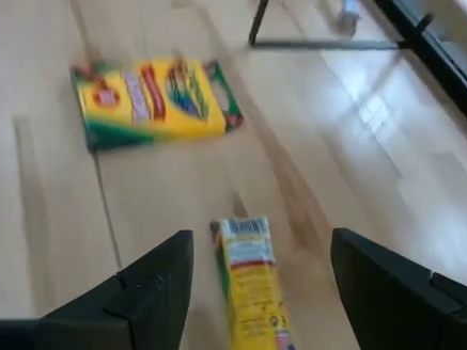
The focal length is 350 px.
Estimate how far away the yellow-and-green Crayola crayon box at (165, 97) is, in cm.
26.5
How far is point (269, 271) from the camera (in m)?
0.198
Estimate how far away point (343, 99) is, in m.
0.323
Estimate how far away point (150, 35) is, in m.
0.299
